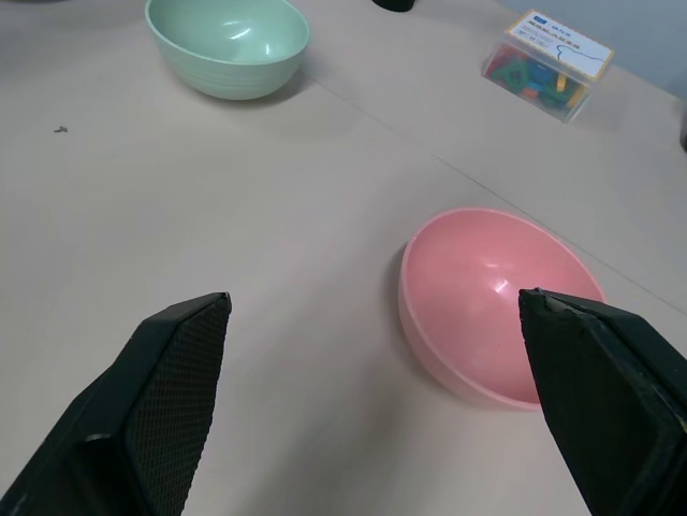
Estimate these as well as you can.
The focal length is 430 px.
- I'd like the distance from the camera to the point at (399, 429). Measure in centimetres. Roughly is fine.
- Around 24 cm.
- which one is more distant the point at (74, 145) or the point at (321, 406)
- The point at (74, 145).
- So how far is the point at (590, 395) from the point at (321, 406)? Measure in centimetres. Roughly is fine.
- Around 19 cm.
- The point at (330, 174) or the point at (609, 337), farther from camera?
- The point at (330, 174).
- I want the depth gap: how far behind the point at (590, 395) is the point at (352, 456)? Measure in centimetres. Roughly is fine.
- Around 16 cm.
